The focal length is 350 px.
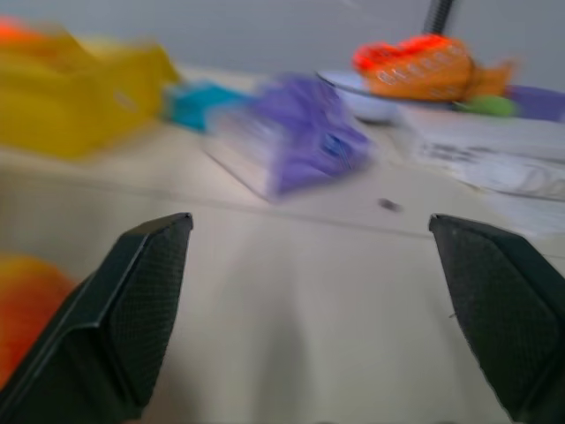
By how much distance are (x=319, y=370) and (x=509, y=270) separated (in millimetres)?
101

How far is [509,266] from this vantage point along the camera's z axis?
0.068 m

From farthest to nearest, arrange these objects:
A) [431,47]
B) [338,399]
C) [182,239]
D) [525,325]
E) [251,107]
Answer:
1. [431,47]
2. [251,107]
3. [338,399]
4. [182,239]
5. [525,325]

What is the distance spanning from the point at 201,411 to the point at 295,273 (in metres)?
0.087

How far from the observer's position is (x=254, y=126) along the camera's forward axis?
0.841 feet

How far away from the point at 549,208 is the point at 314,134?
20.5cm

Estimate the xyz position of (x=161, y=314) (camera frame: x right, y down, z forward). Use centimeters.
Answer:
(-2.5, 2.2, 7.5)

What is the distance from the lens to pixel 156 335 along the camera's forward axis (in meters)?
0.072

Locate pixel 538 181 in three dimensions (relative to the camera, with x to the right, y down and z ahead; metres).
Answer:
(0.229, -0.026, 0.303)

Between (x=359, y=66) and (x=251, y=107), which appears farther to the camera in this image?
(x=359, y=66)

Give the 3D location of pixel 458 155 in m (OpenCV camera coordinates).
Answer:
(0.174, -0.055, 0.335)

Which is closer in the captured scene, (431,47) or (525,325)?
(525,325)

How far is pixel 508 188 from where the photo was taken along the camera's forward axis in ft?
0.988

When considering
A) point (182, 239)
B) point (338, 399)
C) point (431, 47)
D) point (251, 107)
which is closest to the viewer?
point (182, 239)

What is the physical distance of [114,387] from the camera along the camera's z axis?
6.3 cm

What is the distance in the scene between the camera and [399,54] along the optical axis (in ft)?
1.427

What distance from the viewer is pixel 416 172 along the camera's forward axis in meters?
0.329

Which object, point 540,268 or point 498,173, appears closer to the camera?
point 540,268

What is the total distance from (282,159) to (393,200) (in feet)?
0.312

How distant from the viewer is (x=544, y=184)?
303 mm

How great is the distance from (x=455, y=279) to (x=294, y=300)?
10.2 cm

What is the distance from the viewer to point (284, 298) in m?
0.180

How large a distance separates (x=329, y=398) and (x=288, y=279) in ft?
0.221
